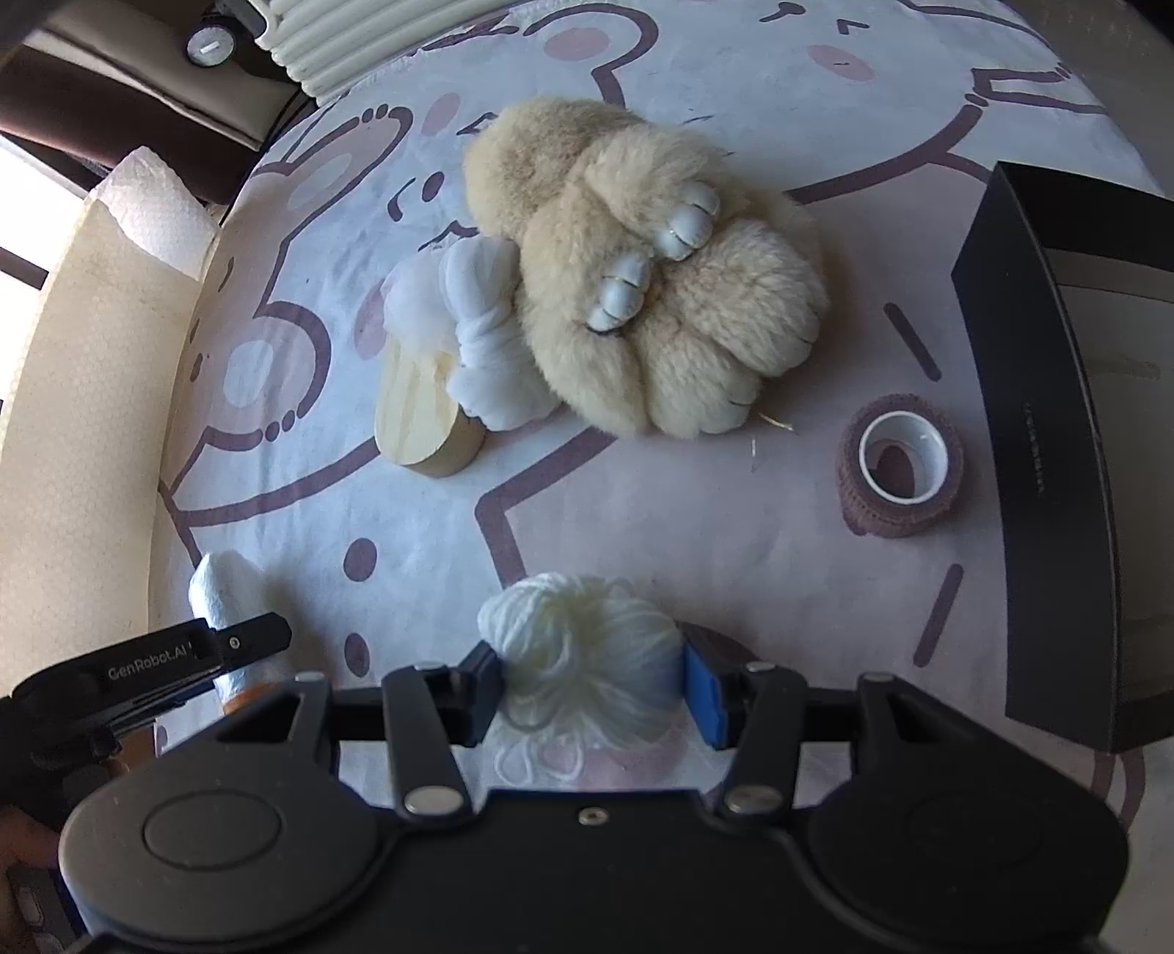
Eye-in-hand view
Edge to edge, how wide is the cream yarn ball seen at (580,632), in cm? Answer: 4.3 centimetres
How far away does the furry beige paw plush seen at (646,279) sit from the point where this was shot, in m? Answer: 0.158 metres
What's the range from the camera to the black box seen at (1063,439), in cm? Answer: 10.8 centimetres
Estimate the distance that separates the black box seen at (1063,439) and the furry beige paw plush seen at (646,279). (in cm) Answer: 13.3 centimetres
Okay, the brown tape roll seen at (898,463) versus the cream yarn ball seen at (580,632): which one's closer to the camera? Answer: the cream yarn ball
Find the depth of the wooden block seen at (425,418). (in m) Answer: 0.209 metres
